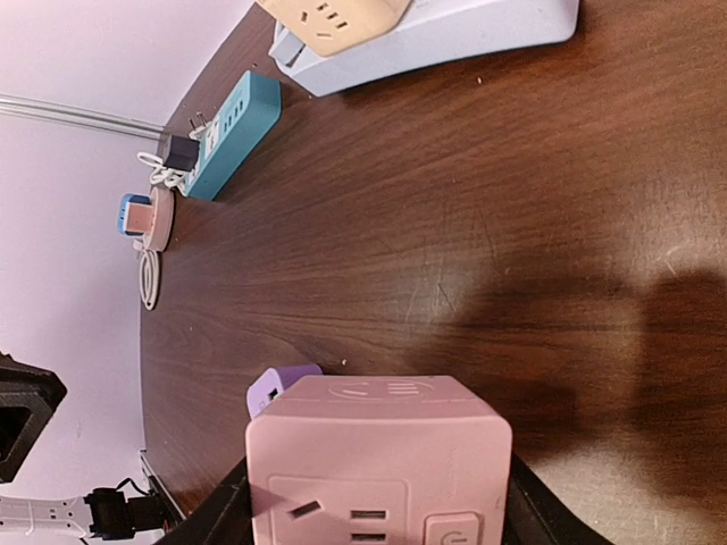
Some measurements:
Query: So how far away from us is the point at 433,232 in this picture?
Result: The point at 433,232 sits about 175 millimeters away.
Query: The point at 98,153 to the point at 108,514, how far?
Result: About 719 millimeters.
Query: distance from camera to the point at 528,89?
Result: Its depth is about 142 millimeters.
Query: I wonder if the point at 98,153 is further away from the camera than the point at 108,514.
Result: yes
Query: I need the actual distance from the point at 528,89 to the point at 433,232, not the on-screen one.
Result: Somewhere around 78 millimeters.
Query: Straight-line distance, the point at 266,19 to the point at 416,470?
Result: Around 459 millimeters, point to point.
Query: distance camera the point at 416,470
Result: That's 74 millimeters.
